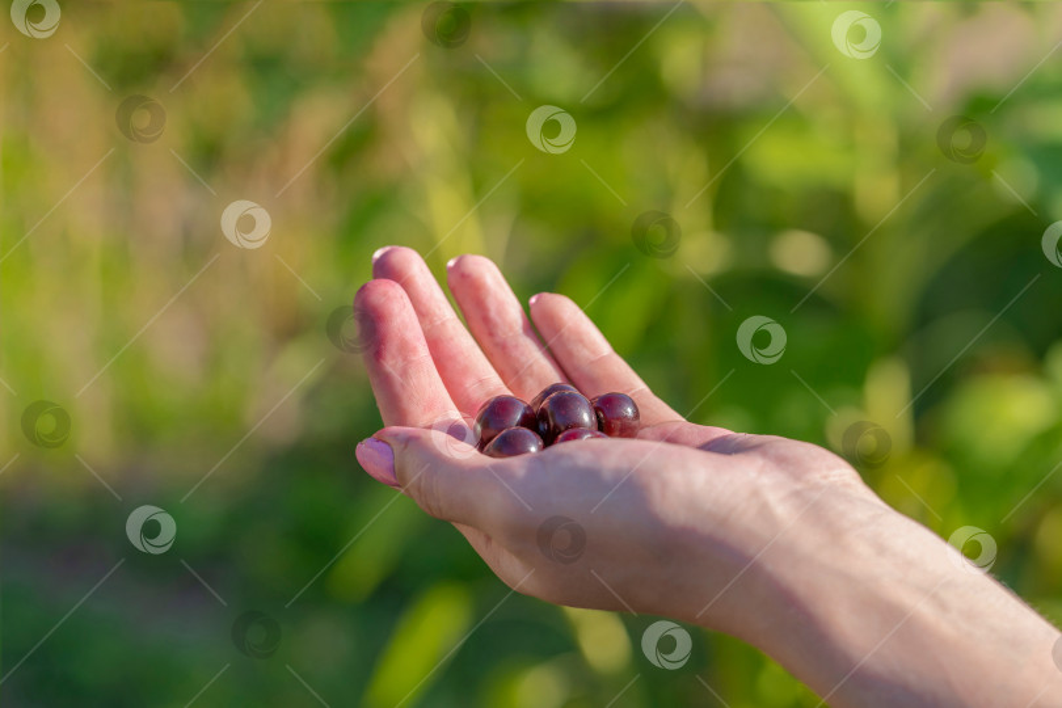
Query: how far apart point (1053, 97) and the pile of cherries at (552, 420)
Answer in a sentence.
Result: The segment joining point (1053, 97) and the pile of cherries at (552, 420) has a length of 23.7 centimeters.
Query: From the camera, how far is the pile of cherries at (552, 420)? Answer in a sentence.
Result: Along the camera's viewing axis, the pile of cherries at (552, 420) is 53.8 centimeters out.
Query: At what distance from the camera does point (1053, 97) appear? Answer in a sentence.
Result: Judging by eye, point (1053, 97) is 58.6 centimeters from the camera.
Query: Distance from camera: which is greater, point (945, 517) or point (690, 607)? Answer in a sentence.
Result: Of point (945, 517) and point (690, 607), the one farther from the camera is point (945, 517).
Query: Report the depth value at point (476, 489). Answer in a sentence.
Result: The z-distance from the camera to point (476, 489) is 44.9 centimeters.
Query: dist point (690, 607) to point (945, 517)? Answer in a sentence.
Result: The segment joining point (690, 607) and point (945, 517) has a length of 17.0 centimeters.
